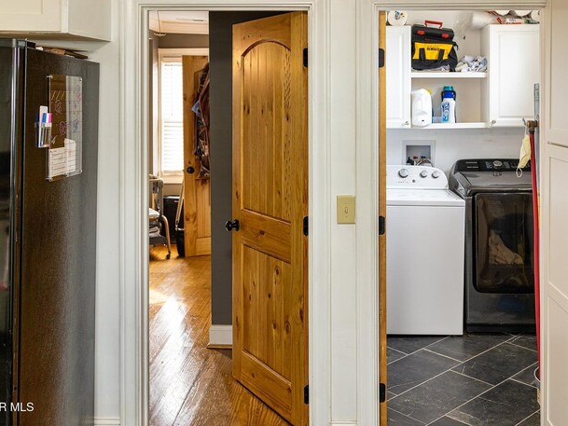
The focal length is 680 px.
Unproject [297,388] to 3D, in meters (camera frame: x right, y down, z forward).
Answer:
(0.06, 0.81, 3.15)

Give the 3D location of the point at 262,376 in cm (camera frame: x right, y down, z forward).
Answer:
(-11, 85, 352)

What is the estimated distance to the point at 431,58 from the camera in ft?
15.8

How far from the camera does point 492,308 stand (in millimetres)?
4591

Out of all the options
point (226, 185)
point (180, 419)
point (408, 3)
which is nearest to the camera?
point (408, 3)

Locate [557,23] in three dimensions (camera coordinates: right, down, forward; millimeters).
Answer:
(1032, -715, 2565)

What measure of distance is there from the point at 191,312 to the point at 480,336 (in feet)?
7.03

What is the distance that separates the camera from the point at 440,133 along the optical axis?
508 centimetres

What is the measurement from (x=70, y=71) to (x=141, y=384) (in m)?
1.34

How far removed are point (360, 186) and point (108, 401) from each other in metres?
1.41

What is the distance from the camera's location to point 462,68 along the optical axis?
4852 millimetres

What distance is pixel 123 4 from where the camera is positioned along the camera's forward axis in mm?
2801

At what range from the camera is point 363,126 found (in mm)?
2832

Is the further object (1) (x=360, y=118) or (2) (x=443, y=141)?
(2) (x=443, y=141)

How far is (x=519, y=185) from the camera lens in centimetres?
453

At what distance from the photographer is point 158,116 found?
801 centimetres

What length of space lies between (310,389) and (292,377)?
24 centimetres

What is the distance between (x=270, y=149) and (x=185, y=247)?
13.7 ft

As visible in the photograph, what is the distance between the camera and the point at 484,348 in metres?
4.36

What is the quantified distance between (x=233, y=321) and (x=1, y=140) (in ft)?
6.41

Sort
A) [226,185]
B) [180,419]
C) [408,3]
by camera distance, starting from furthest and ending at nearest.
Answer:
[226,185] > [180,419] > [408,3]

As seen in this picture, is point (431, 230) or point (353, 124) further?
point (431, 230)

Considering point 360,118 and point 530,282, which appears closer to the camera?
point 360,118
